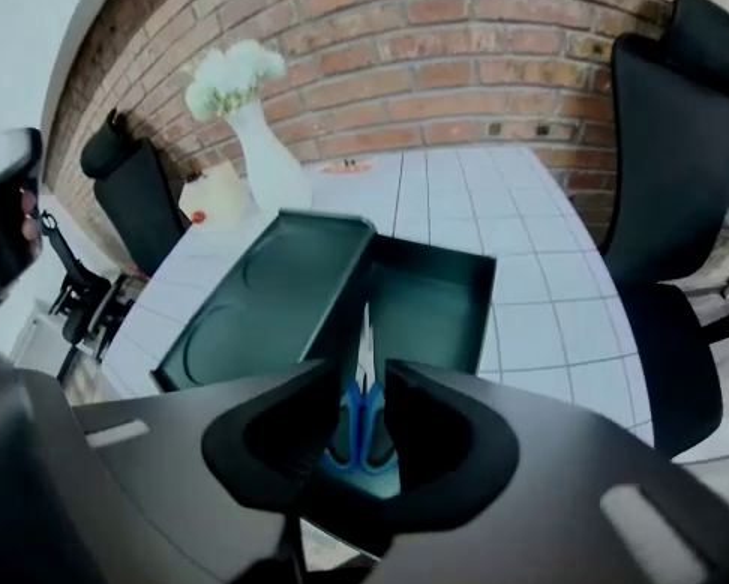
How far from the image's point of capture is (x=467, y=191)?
32.4cm

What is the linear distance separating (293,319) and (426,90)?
1.512 feet

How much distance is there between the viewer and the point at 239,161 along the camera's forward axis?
20.80 inches

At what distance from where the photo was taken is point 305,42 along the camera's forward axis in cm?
26.6

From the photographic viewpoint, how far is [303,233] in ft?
0.78

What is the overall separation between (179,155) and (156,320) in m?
0.58

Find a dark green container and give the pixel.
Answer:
(480, 266)

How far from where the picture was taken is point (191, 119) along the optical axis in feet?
1.38

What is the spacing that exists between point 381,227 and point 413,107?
28.0 centimetres

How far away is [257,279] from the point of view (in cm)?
21.7

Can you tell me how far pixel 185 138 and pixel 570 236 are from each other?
0.94 metres

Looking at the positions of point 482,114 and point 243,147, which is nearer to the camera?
point 243,147

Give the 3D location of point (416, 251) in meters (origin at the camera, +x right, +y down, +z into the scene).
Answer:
(0.052, -0.040, 0.220)

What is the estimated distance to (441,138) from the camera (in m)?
0.40

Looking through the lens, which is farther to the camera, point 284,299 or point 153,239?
point 153,239

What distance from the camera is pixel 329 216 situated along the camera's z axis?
0.755 feet

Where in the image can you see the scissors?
(360, 419)

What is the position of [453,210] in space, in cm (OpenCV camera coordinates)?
(13.4, -11.7, 30.9)

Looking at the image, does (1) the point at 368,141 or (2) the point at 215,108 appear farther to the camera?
(1) the point at 368,141
